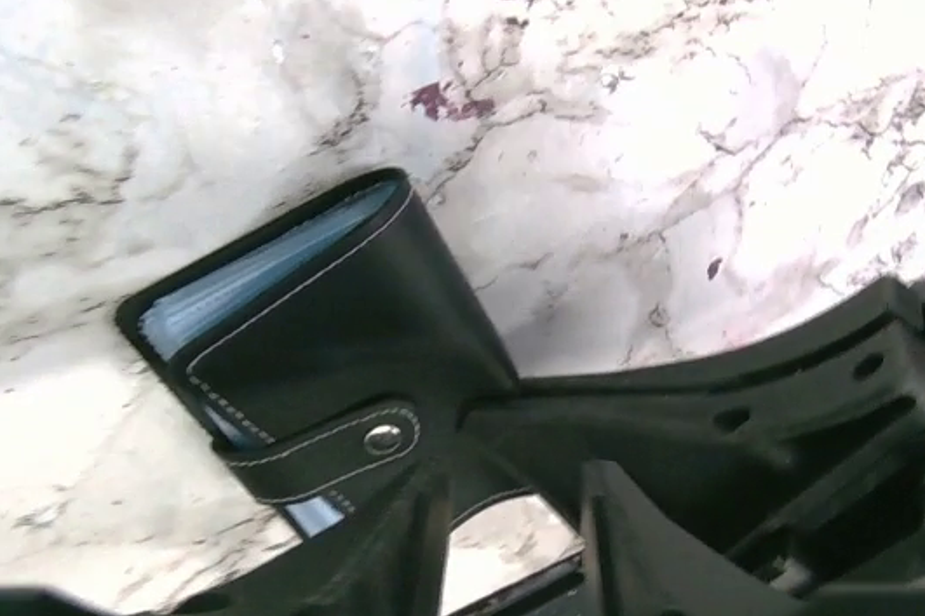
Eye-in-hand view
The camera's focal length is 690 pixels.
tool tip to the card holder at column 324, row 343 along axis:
3.4 cm
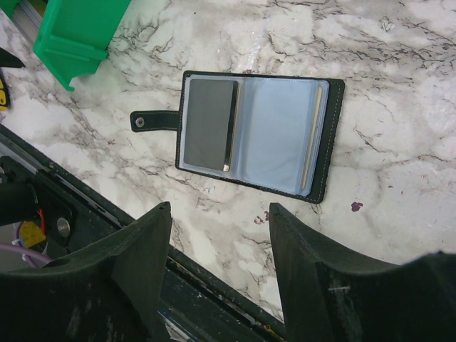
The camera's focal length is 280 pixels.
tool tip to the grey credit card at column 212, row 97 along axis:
14.7 cm
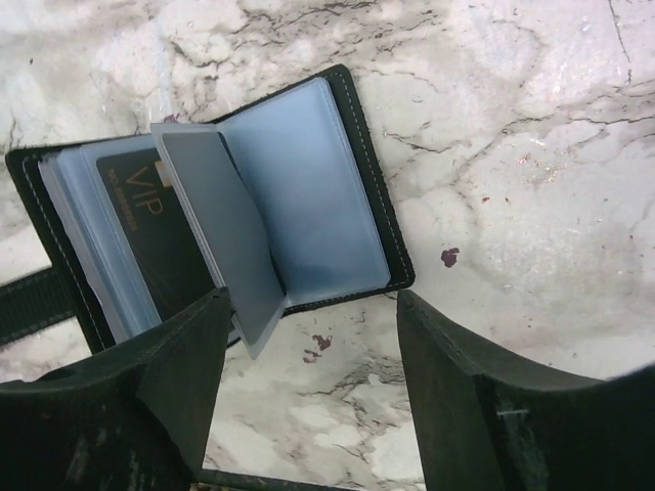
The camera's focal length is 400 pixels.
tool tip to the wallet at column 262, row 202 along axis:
6.5 cm
